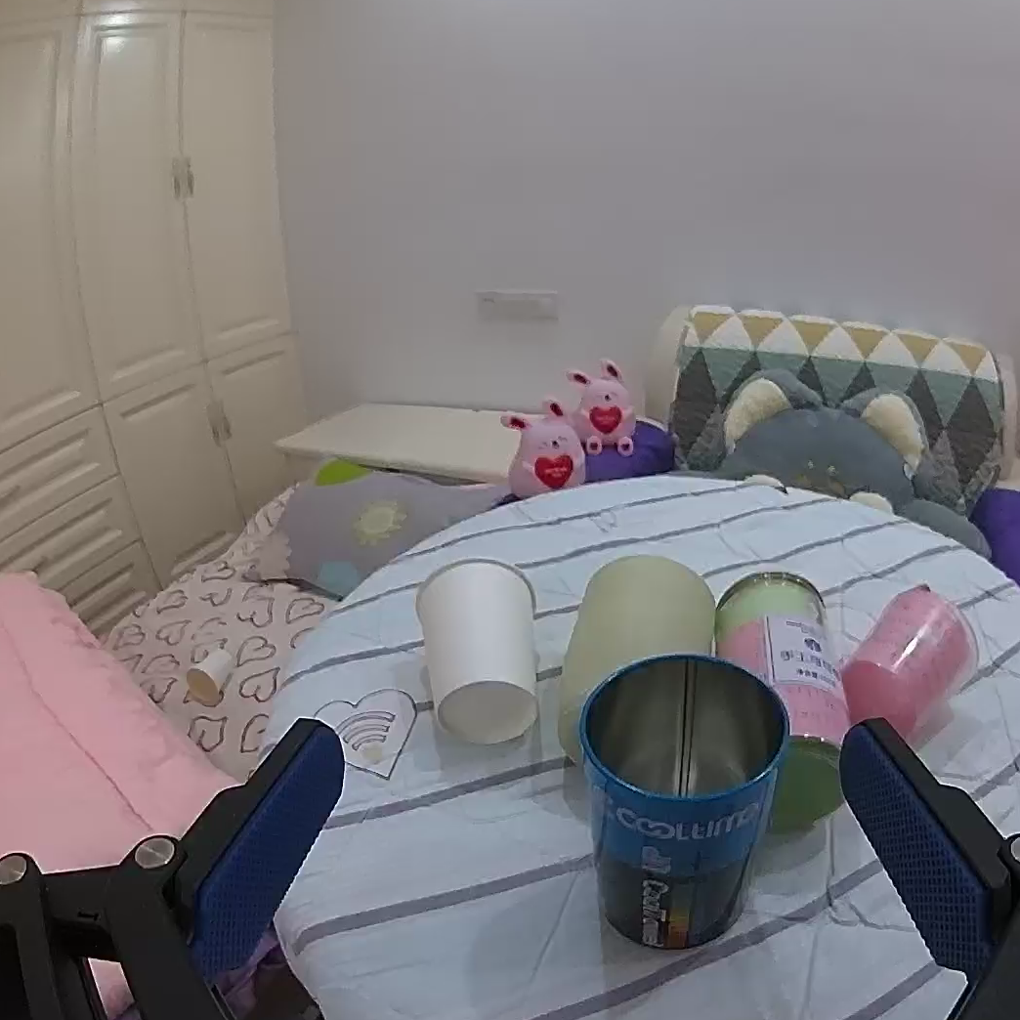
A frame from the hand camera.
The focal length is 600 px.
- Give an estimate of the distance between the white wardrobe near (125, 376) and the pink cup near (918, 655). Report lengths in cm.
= 196.2
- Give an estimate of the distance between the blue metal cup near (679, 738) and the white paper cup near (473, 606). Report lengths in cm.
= 14.7
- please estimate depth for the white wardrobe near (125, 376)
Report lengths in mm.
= 1345
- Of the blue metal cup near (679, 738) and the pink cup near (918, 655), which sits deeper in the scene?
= pink cup
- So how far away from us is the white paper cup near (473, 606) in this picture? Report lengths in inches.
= 12.7
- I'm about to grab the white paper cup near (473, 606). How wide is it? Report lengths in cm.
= 5.8
